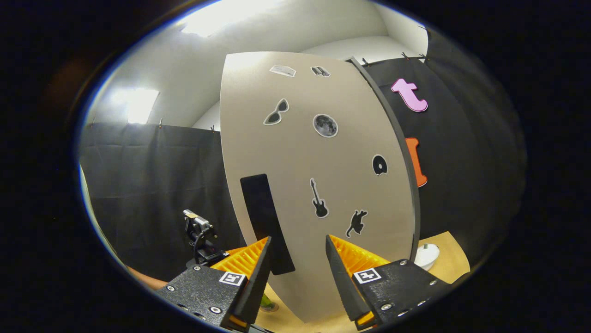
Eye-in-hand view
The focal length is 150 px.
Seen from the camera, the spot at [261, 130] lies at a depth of 17.0 centimeters.
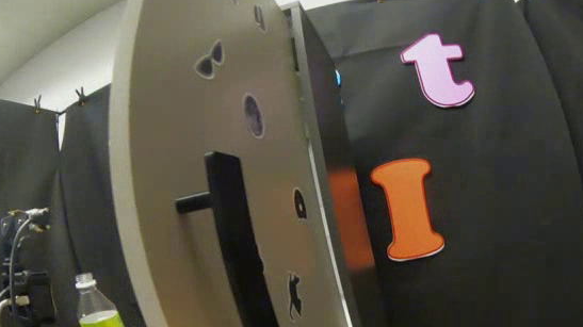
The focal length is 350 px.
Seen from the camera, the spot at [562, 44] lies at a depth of 65.0 centimeters.
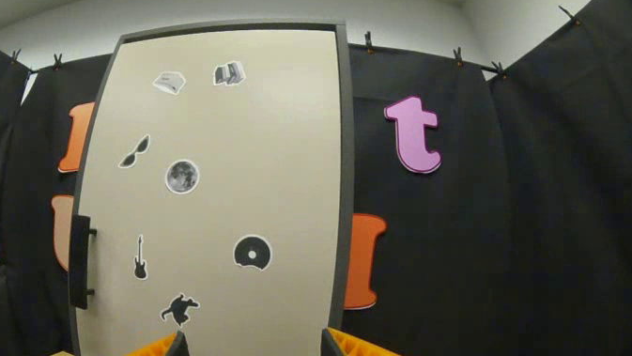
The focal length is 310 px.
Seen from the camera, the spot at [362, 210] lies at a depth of 83.0 centimeters.
